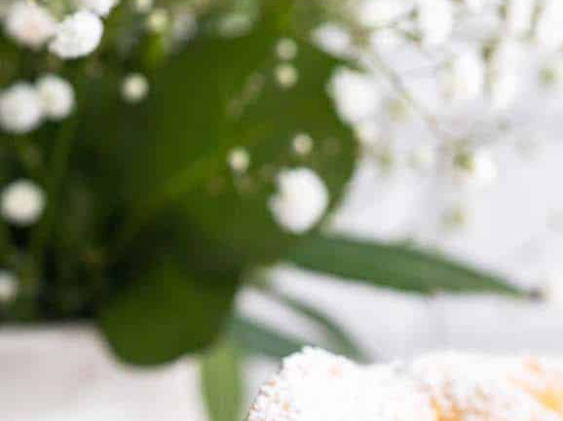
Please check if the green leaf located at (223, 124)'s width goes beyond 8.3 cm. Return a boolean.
False
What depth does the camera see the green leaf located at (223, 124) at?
The green leaf located at (223, 124) sits about 62.5 cm away.
